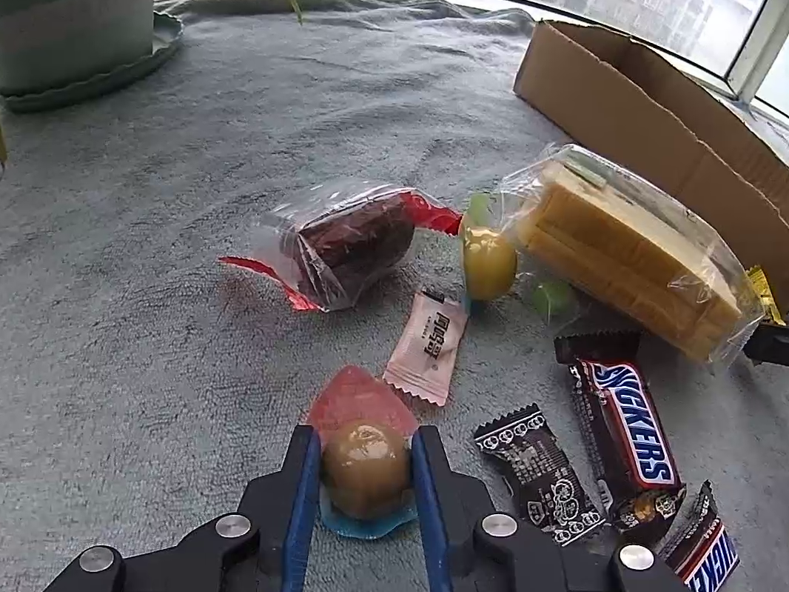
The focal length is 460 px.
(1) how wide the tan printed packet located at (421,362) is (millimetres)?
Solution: About 20 millimetres.
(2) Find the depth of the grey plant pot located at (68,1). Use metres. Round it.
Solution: About 0.16 metres.
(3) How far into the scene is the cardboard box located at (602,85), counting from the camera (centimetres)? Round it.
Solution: About 23 centimetres.
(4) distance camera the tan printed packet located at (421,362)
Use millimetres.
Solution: About 150 millimetres.
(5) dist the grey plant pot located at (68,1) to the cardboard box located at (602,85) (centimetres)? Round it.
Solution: About 32 centimetres.
